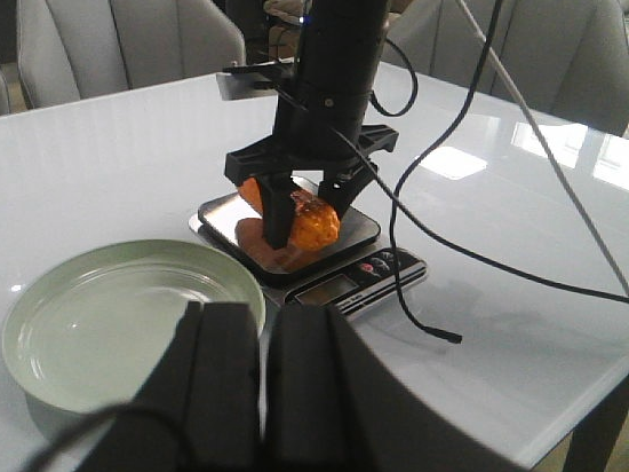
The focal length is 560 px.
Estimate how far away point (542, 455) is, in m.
0.37
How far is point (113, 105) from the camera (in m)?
0.89
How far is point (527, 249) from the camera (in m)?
0.58
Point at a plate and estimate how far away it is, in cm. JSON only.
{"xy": [88, 330], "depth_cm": 44.7}
